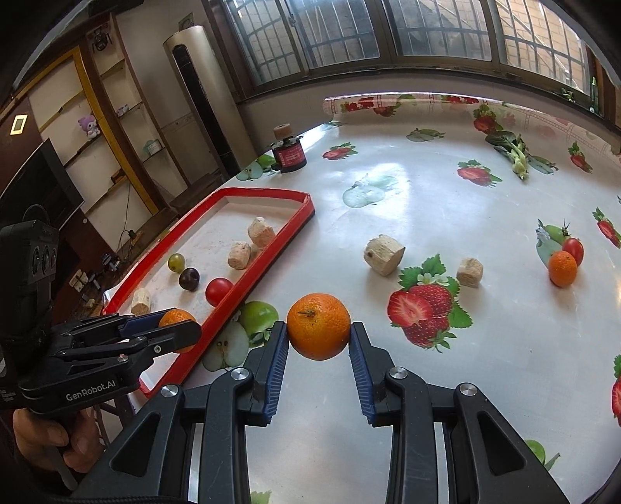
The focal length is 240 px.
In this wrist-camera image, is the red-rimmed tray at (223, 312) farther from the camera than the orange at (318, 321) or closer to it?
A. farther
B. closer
A
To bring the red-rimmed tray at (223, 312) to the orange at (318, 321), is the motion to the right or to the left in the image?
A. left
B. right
B
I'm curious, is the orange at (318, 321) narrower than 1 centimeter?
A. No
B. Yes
A
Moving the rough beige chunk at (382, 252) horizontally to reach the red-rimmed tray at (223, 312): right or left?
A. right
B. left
B
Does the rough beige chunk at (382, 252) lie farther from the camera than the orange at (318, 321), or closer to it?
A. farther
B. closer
A
